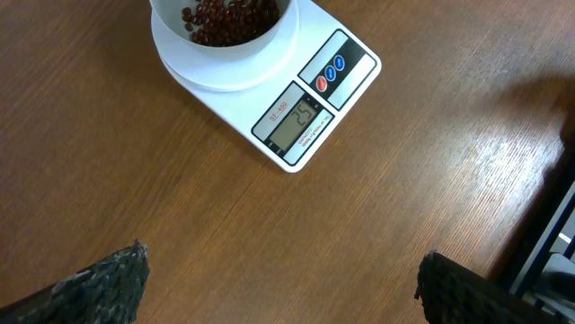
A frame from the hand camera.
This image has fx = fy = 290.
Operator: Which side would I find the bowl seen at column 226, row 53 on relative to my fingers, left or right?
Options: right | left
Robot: left
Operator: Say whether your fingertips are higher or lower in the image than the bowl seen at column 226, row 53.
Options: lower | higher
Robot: lower
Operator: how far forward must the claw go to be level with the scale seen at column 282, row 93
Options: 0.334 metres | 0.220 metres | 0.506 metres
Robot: 0.220 metres
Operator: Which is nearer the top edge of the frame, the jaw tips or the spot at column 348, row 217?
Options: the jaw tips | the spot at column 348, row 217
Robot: the spot at column 348, row 217
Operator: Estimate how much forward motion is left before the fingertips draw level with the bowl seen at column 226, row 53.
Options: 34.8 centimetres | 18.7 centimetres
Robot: 18.7 centimetres
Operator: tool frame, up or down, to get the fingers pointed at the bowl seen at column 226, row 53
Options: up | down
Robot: up
